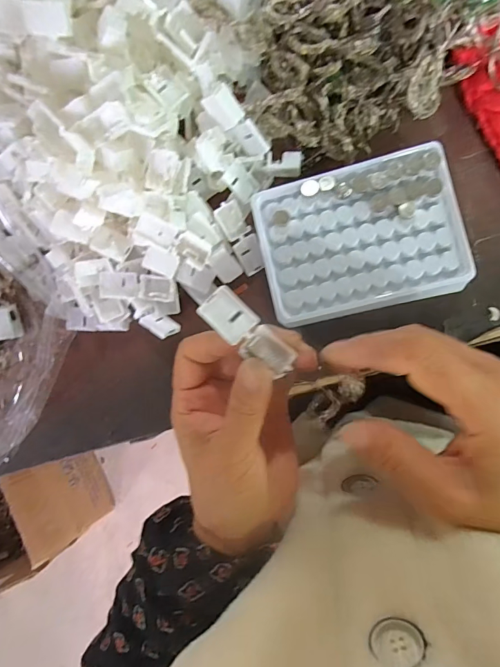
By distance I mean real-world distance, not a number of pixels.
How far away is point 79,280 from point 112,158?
9.2 cm

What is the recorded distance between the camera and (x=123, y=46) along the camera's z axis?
0.874 ft

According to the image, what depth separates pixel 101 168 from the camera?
10.91 inches

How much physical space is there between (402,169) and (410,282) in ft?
0.248

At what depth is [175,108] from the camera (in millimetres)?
284

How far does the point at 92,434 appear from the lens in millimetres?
337

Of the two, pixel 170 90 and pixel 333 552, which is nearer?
pixel 333 552

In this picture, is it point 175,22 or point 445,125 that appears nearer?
point 175,22

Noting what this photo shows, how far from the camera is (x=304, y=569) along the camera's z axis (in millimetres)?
224

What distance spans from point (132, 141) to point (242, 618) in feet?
0.977

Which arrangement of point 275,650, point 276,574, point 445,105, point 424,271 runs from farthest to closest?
point 445,105 > point 424,271 > point 276,574 > point 275,650

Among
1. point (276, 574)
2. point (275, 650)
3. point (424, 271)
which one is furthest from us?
point (424, 271)

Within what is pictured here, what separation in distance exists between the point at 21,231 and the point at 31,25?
0.138 meters

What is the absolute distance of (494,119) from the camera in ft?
0.951

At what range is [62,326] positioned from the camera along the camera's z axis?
339 mm

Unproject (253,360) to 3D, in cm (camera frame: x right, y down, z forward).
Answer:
(0.2, 1.4, 21.0)

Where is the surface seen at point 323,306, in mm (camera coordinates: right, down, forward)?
(51, -19, 285)

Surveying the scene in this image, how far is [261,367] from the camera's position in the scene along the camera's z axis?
210mm

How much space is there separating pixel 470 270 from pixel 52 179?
280mm

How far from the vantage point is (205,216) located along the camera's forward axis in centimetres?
29.9

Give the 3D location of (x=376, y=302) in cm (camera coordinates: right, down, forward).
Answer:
(8.7, -2.2, 28.3)

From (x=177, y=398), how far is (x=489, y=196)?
261mm

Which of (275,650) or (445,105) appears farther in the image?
(445,105)
